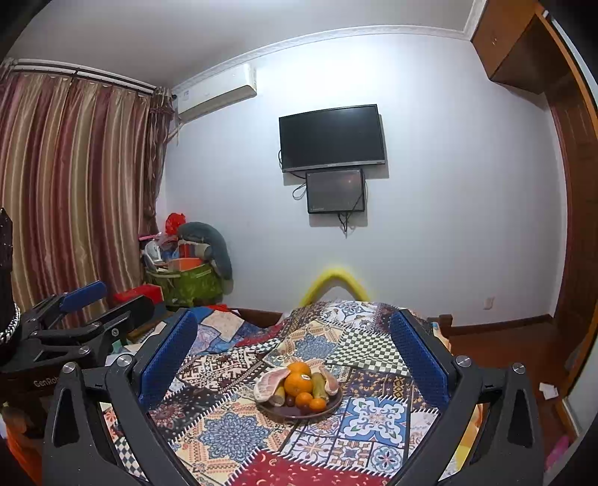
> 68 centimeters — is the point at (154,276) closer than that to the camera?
No.
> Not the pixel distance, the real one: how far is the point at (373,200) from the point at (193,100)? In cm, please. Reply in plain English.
About 184 centimeters.
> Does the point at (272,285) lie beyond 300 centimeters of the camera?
No.
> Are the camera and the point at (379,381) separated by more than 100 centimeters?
No.
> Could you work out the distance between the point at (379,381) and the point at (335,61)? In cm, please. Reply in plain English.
Approximately 202 centimeters.
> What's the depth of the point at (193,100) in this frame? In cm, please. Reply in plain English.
About 171 centimeters from the camera.
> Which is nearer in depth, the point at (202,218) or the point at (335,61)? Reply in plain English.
The point at (335,61), I think.
